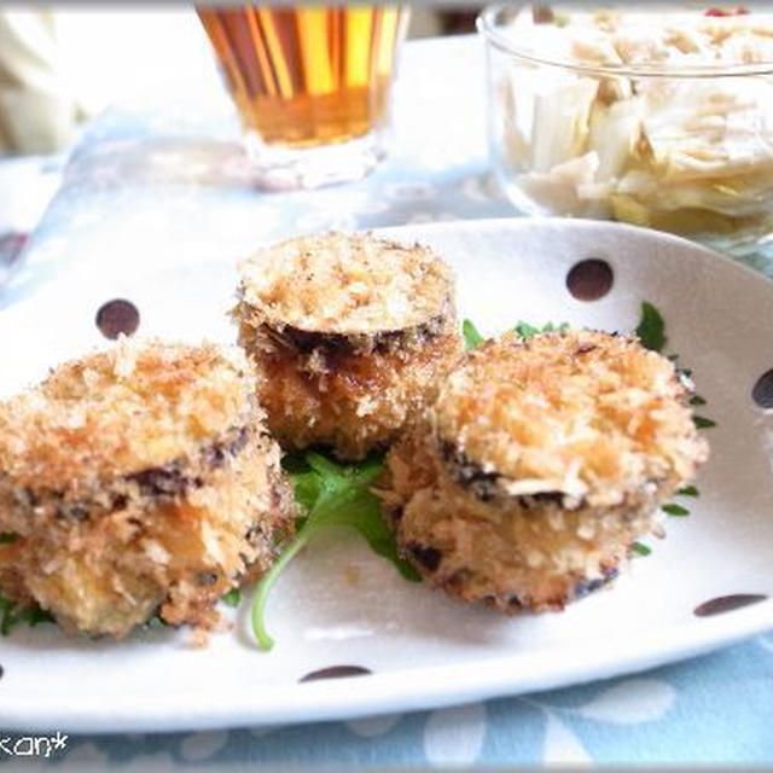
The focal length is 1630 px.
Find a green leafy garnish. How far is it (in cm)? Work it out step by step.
Pixel: (327, 510)
Edge pixels: (253, 631), (376, 457)
Size in pixels = √((376 − 253)² + (631 − 457)²) = 213 px
Physical size ≈ 4.2 cm
Distance from the camera = focal length × physical size ÷ size in pixels = 1630 × 4.2 ÷ 213 = 32.1 cm
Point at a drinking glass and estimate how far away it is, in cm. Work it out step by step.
Pixel: (308, 86)
Edge pixels: (250, 4), (366, 173)
Size in pixels = √((366 − 250)² + (173 − 4)²) = 205 px
Physical size ≈ 6.2 cm
Distance from the camera = focal length × physical size ÷ size in pixels = 1630 × 6.2 ÷ 205 = 49.3 cm
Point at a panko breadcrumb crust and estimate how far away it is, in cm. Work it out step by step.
Pixel: (541, 466)
Edge pixels: (408, 558), (676, 375)
Size in pixels = √((676 − 408)² + (558 − 375)²) = 325 px
Physical size ≈ 5.8 cm
Distance from the camera = focal length × physical size ÷ size in pixels = 1630 × 5.8 ÷ 325 = 29.1 cm
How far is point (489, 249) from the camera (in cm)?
38.9
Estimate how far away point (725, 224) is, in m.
0.412
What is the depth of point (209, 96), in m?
0.594
